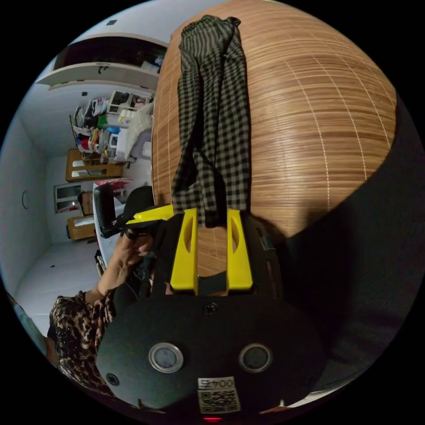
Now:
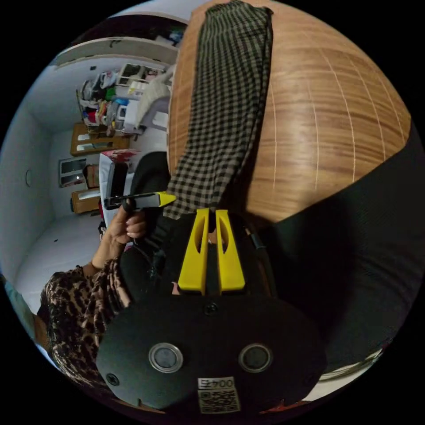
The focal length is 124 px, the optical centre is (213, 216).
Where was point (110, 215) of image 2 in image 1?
[106, 244]
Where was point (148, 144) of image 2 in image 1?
[140, 171]
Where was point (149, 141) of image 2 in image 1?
[142, 168]
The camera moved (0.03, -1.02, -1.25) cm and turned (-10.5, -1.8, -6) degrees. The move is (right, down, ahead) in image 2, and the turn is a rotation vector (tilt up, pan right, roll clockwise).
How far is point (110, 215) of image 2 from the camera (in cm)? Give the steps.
In image 1: (106, 244)
Lens distortion: too large to triangulate
Depth ~ 94.2 cm
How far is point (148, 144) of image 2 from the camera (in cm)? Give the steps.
In image 1: (140, 171)
Lens distortion: too large to triangulate
Depth ~ 212.8 cm
